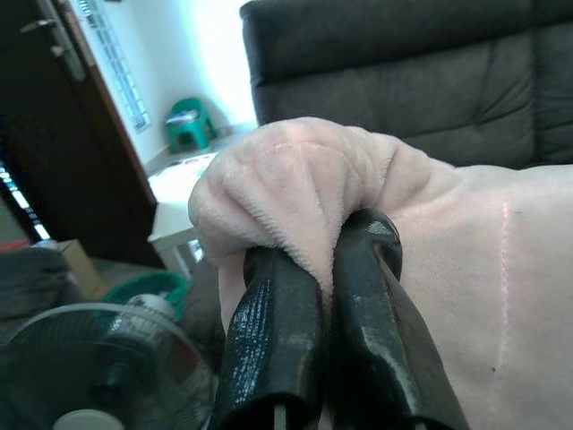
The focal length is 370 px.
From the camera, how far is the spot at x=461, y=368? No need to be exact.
Close to 9 centimetres.

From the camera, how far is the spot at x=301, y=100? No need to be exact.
Close to 89 centimetres.

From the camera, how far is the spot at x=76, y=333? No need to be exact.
Close to 54 centimetres.

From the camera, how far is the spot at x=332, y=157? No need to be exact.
Close to 8 centimetres.

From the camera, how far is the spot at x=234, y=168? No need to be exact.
Close to 8 centimetres.

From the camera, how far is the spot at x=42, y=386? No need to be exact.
Close to 56 centimetres.

